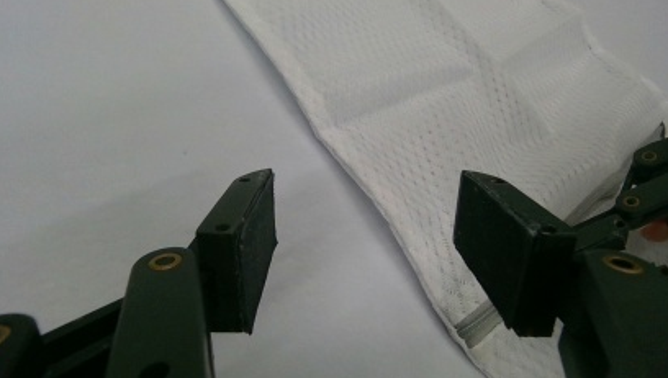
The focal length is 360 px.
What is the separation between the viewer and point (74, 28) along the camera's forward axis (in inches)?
6.65

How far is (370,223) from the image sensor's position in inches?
6.64

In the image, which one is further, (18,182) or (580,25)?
(580,25)

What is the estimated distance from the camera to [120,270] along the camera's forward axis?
130 mm

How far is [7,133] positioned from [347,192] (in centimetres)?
14.3

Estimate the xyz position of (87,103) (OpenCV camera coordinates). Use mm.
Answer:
(-109, -38, 155)

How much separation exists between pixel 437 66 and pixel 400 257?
0.434 feet

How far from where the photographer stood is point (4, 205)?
12.9 cm

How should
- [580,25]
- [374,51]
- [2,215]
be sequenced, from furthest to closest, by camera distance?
[580,25], [374,51], [2,215]

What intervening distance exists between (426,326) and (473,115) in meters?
0.131

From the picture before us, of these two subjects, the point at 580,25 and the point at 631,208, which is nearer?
the point at 631,208

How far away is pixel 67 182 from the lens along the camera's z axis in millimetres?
139

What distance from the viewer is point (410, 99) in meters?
0.208

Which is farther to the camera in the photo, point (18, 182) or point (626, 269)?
point (18, 182)

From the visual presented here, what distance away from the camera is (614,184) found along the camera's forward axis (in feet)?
0.723

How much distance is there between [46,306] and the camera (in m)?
0.119

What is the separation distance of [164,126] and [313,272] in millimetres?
94

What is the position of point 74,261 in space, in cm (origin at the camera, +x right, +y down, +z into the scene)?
(-9.5, 2.6, 12.7)

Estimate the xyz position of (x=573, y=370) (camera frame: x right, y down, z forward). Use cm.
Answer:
(4.6, 3.5, 6.7)

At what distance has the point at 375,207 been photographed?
0.174 metres

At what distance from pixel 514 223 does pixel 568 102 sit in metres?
0.229

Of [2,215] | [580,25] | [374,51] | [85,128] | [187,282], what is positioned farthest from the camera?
[580,25]

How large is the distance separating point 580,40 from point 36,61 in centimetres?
37.5
